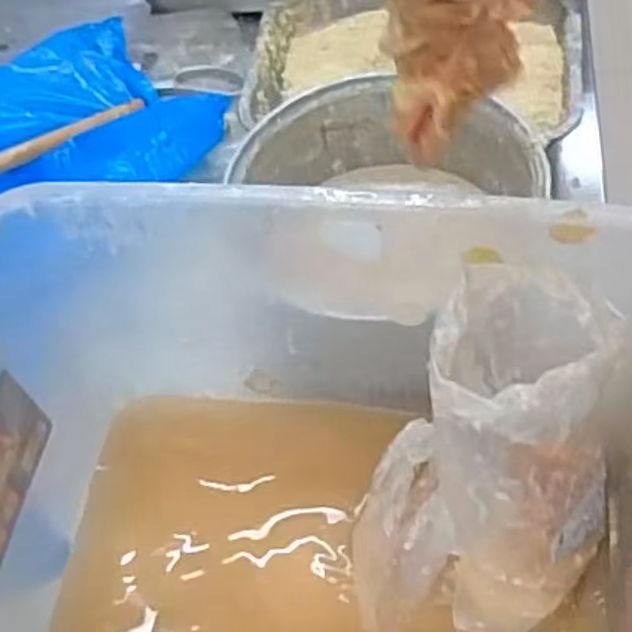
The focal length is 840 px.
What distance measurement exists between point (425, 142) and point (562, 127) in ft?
1.117

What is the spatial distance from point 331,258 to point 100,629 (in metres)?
0.280

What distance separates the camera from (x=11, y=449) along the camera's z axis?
0.516 meters

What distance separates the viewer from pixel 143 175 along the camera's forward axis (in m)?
0.760

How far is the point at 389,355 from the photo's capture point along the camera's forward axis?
566mm

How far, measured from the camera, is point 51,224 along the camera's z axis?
1.636 ft

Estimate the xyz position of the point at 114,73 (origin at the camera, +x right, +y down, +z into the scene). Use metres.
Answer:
(-0.193, -0.234, 0.838)

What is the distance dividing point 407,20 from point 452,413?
0.181 metres

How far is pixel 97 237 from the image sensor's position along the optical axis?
1.666 feet

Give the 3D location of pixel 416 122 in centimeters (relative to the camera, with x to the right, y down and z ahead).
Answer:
(5.1, -9.5, 41.6)

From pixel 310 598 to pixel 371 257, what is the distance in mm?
240

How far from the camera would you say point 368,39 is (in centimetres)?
83.3

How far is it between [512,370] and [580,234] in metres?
0.100

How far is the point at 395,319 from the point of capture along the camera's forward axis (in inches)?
21.11

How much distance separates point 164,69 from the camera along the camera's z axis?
2.878 ft

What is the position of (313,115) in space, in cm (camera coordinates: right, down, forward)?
(0.0, -15.8, 67.4)

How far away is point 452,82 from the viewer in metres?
0.407
